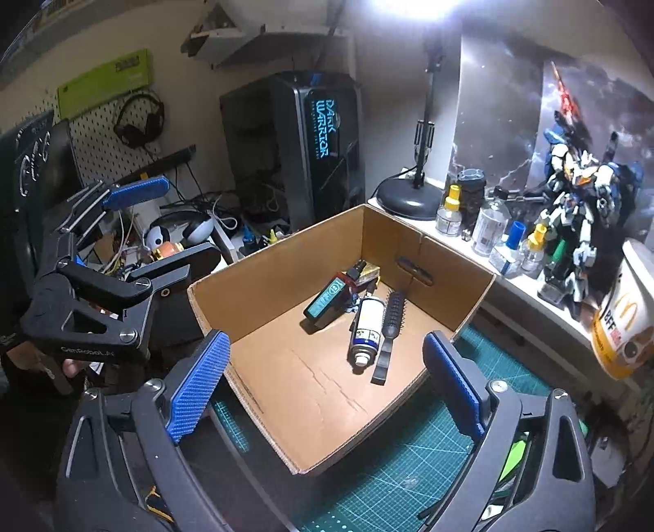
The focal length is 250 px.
How far is the white spray can near (366, 327) from where the picture was taken? Measure in cm. Digits only.
37.5
What's the depth of the teal label near (327, 301) in this frame? Measure in cm. Digits only.
40.9
For this image, determine the depth of the green cutting mat near (409, 463). Measure in cm. Digits only.
24.4
Tell me the distance from the viewpoint to the black hairbrush near (393, 323). Measure in cm. Digits only.
41.6
Depth to the open cardboard box near (286, 262), please. Measure in cm. Digits only.
39.8
How far from the camera would you say pixel (293, 264) is? Measure in cm. Digits only.
41.0
Is pixel (295, 157) set back farther from the camera than pixel (247, 353)? Return a boolean.
true
